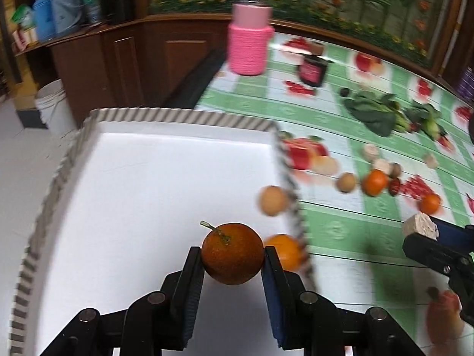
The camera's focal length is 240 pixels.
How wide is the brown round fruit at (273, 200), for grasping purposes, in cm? 3.0 cm.
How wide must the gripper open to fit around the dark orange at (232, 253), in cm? 3.0 cm.
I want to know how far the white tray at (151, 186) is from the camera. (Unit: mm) 224 mm.
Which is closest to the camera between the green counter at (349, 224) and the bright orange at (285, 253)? The bright orange.
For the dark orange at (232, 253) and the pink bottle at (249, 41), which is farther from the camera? The pink bottle.
